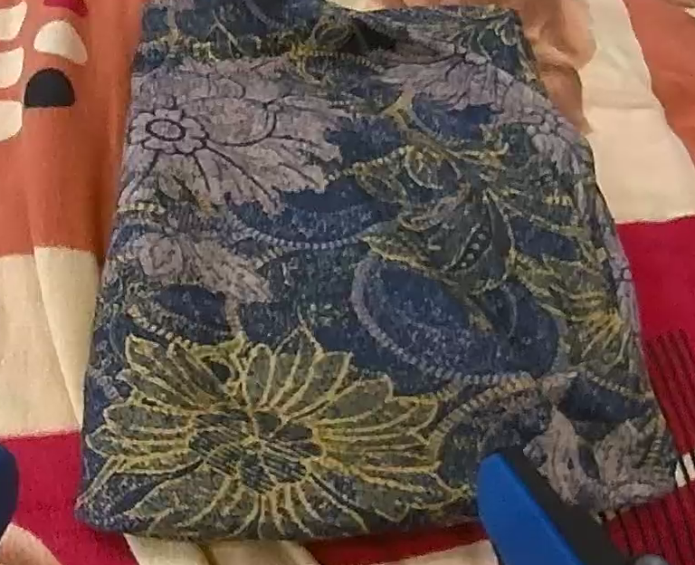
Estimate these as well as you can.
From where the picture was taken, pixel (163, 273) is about 0.194m away.
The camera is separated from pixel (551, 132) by 0.250m.
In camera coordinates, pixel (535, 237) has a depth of 0.219m.
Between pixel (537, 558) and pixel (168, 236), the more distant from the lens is pixel (168, 236).
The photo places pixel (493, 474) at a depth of 0.106m.
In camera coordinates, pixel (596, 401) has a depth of 0.189m.
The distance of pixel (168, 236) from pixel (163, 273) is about 0.015m.
